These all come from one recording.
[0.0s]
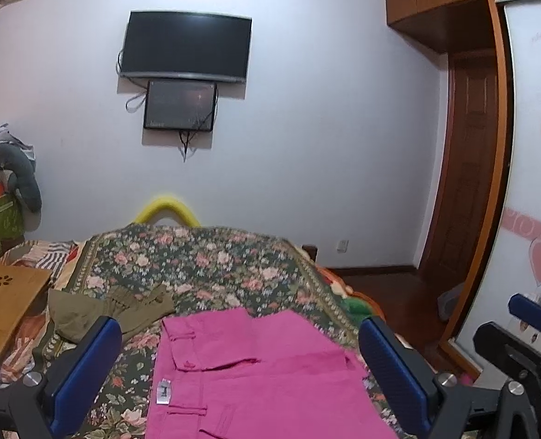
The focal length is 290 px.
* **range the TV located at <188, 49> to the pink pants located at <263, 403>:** 1.67m
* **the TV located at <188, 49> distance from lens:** 1.37m
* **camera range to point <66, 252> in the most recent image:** 0.93m
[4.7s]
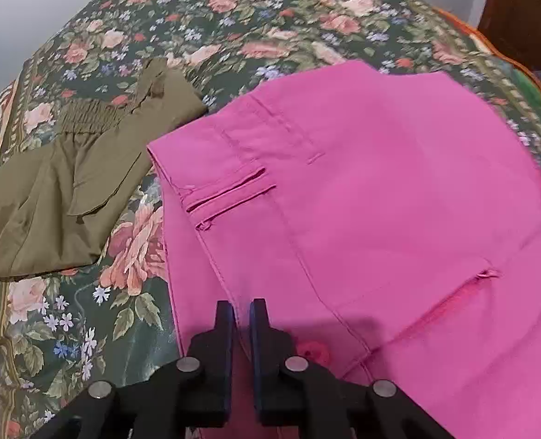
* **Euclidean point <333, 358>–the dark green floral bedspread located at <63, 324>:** 0.24m
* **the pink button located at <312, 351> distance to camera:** 0.11m
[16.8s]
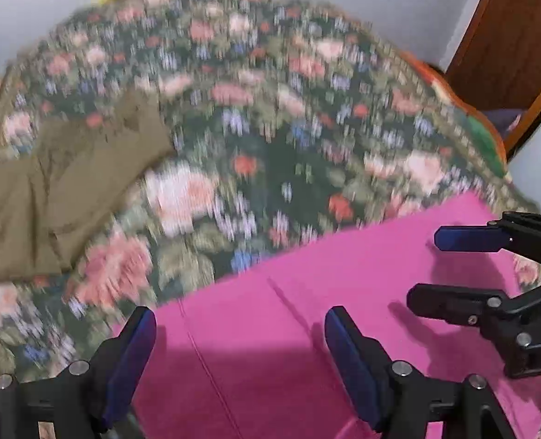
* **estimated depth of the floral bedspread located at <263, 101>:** 0.28m
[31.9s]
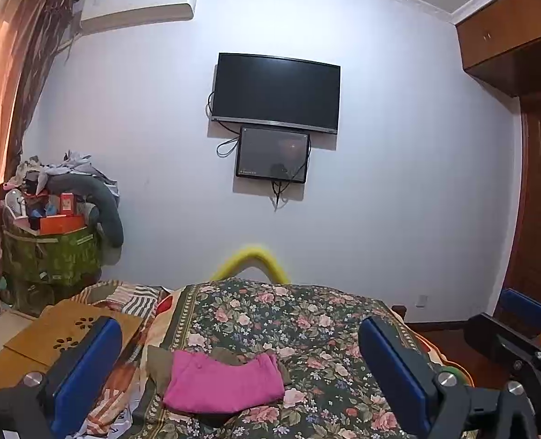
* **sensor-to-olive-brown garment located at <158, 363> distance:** 0.55m
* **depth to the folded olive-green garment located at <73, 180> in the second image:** 0.25m
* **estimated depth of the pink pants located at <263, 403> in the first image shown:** 0.31m
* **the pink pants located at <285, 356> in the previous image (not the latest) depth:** 0.14m
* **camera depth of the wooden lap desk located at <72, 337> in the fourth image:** 0.62m
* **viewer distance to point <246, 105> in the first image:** 1.64m
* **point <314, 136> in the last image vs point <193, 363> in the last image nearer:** point <193, 363> in the last image
